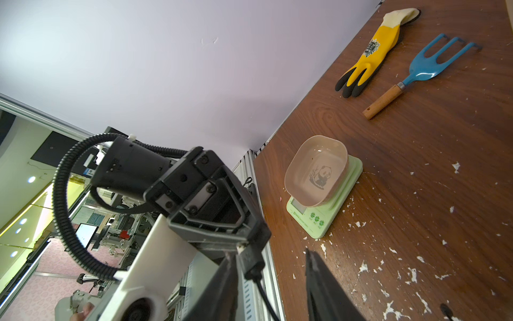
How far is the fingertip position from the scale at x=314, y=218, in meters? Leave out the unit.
0.317
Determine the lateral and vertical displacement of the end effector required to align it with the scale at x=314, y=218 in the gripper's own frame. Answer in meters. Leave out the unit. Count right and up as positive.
0.103, -0.187
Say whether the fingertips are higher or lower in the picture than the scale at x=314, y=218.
lower
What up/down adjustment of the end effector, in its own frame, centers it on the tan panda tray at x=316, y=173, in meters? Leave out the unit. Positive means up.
-0.120
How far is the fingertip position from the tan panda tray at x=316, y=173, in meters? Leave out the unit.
0.344
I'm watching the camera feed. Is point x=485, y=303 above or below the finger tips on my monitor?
below
